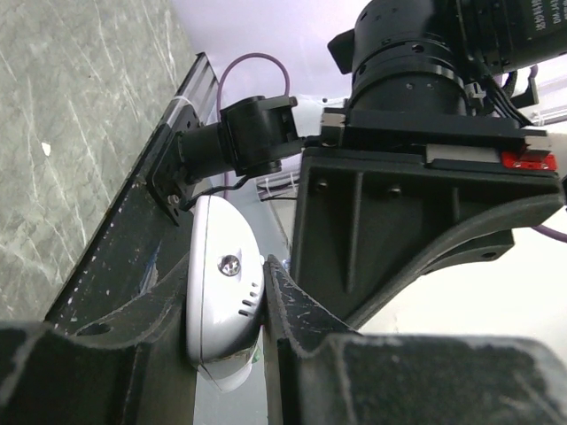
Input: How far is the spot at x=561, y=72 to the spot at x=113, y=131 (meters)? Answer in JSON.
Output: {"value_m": 0.806}
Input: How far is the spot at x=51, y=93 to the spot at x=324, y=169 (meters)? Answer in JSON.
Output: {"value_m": 0.249}
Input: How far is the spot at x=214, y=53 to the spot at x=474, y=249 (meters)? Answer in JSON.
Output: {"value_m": 0.617}
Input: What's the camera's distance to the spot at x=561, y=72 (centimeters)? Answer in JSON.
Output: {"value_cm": 75.2}
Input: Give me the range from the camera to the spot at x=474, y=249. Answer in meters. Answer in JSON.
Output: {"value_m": 0.180}
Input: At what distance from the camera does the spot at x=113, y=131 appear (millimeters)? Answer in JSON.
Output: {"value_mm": 358}
